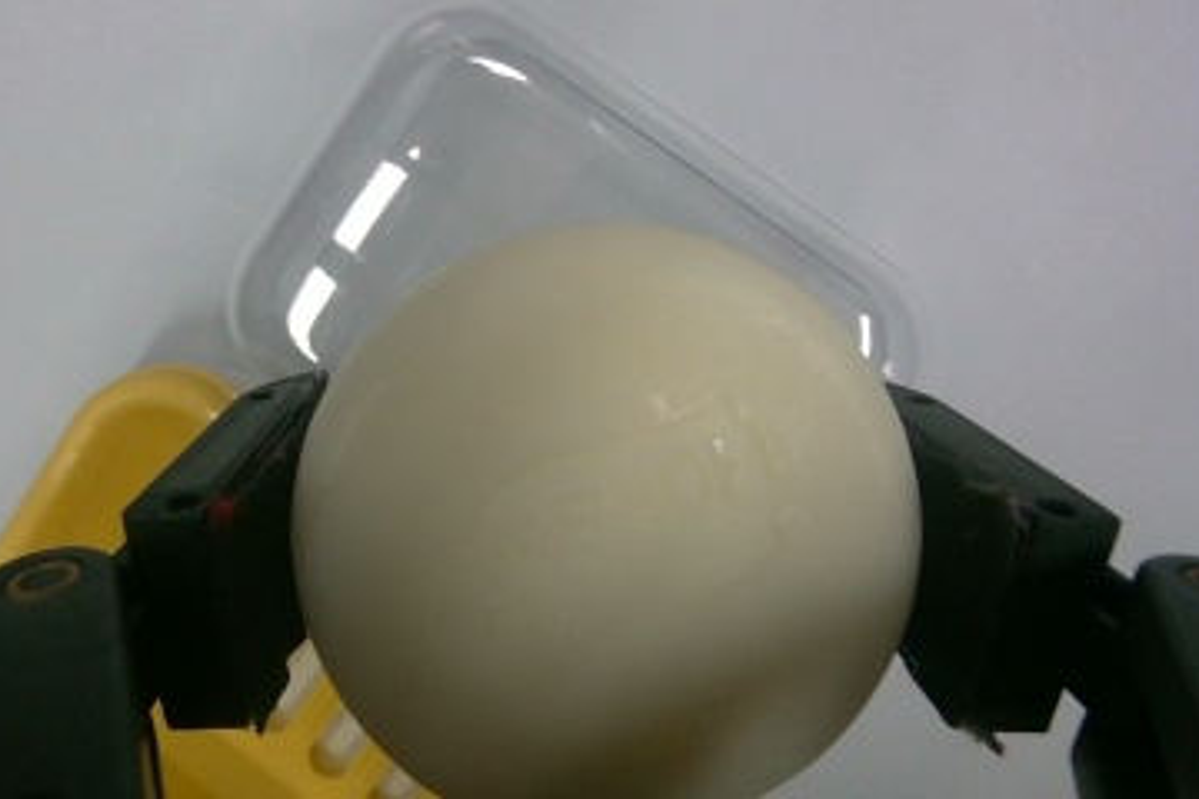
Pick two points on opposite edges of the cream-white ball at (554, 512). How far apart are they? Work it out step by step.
Real size ≈ 6.6 cm
Edge pixels: (294, 512), (917, 512)
Size in pixels = 917 - 294 = 623 px
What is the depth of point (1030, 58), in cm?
15.5
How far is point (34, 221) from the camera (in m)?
0.184
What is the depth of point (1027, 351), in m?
0.158
